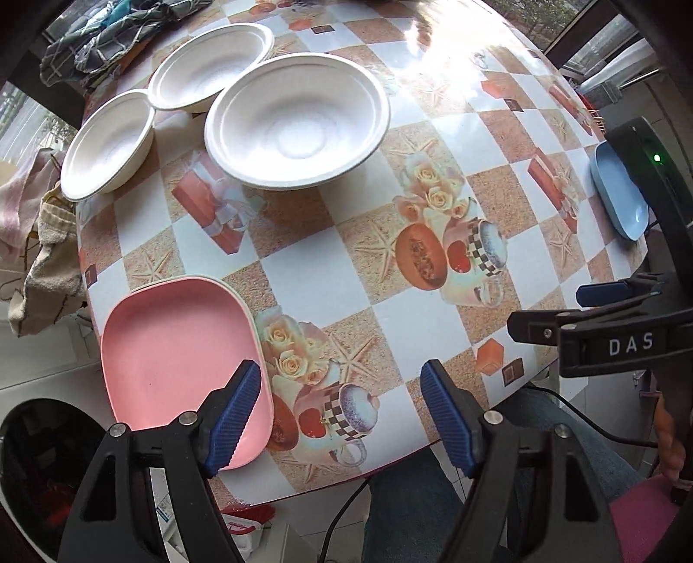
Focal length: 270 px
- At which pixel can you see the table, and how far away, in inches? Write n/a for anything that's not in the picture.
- (433, 269), 8 inches
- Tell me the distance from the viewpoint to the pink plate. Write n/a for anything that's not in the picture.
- 7 inches
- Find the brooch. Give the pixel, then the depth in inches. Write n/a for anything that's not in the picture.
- n/a
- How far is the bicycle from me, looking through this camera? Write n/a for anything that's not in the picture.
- n/a
